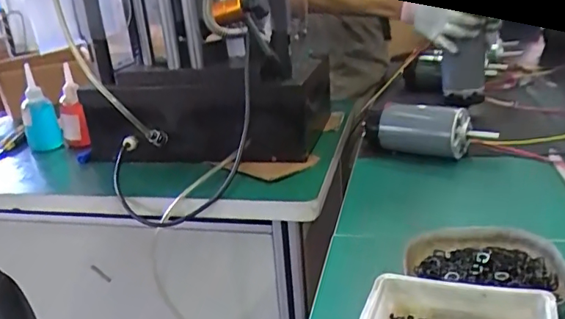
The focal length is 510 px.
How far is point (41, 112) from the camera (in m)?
0.969
